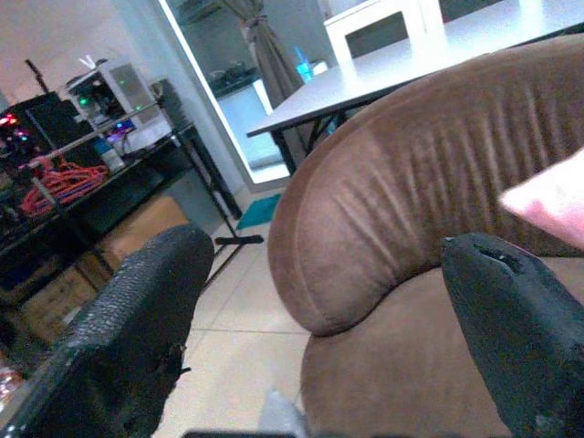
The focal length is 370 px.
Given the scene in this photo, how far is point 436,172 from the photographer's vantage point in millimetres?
739

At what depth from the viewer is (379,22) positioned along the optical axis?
1402mm

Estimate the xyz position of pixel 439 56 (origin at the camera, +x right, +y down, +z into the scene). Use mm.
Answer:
(369, -411, 945)

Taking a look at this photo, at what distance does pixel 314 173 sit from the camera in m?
0.775

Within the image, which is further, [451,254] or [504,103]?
[504,103]

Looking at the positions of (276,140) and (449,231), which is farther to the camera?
(276,140)

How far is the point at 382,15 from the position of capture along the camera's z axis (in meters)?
1.384

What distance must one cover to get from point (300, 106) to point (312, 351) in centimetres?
71.1

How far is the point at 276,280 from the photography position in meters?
0.737

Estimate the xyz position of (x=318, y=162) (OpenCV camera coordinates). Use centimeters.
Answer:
(5.1, -11.5, 78.8)

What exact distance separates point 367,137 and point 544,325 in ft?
2.476

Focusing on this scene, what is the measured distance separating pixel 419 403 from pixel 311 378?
227 millimetres

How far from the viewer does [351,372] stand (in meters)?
0.656

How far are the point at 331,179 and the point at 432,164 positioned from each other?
201 mm

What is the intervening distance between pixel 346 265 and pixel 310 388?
0.791 ft

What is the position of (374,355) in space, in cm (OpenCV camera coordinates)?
(14.2, 24.6, 65.9)

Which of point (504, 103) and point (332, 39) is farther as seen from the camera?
point (332, 39)

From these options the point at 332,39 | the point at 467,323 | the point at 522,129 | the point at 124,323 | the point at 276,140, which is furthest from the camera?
the point at 332,39

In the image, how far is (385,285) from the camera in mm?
793

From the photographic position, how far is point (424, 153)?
0.744m

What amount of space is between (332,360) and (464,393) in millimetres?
248

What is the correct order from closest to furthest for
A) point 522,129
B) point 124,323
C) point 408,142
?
point 124,323 → point 522,129 → point 408,142

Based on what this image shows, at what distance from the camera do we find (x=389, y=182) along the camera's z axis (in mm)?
766
